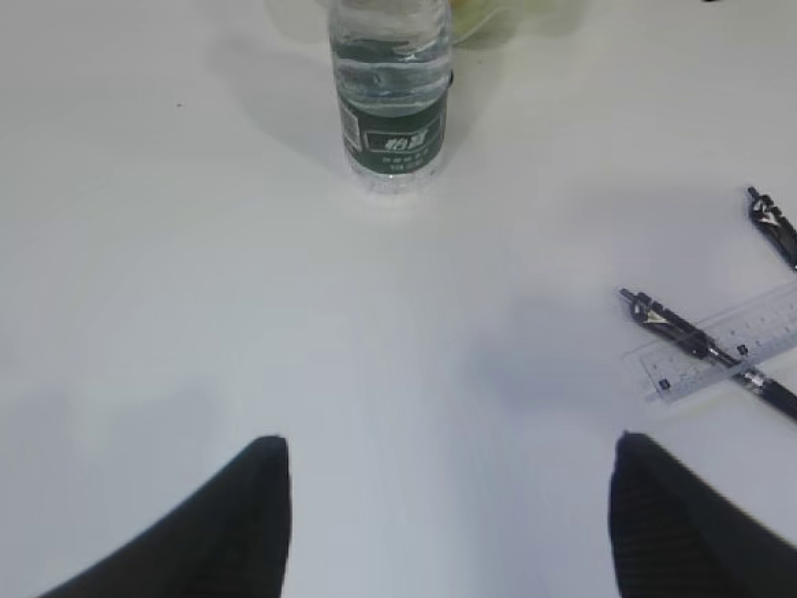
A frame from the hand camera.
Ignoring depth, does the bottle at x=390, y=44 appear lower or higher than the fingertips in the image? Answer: Higher
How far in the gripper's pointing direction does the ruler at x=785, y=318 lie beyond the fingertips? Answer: 26.1 centimetres
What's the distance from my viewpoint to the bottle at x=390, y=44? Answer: 30.1 centimetres
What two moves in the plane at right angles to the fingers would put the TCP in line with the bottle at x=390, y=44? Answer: Left 2.5 centimetres / up 7.3 centimetres
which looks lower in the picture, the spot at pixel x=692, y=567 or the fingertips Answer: The spot at pixel x=692, y=567
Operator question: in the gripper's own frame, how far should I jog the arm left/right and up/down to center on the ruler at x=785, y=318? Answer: Right 19.5 centimetres / down 7.4 centimetres
